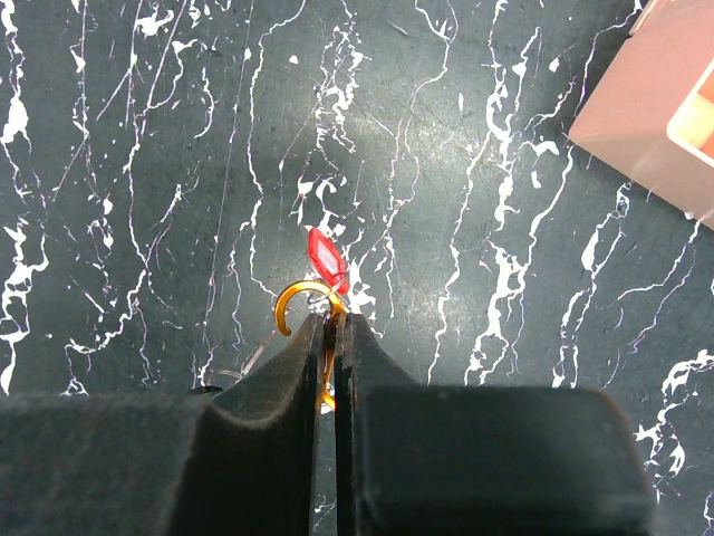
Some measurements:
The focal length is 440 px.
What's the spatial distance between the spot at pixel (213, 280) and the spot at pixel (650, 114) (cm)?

about 26.0 centimeters

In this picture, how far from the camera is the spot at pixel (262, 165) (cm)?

about 27.0 centimeters

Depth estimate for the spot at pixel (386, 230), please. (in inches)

about 11.2 inches

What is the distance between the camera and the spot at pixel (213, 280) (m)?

about 0.289 meters

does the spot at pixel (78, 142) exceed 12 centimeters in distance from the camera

yep

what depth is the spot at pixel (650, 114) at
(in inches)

about 8.0 inches

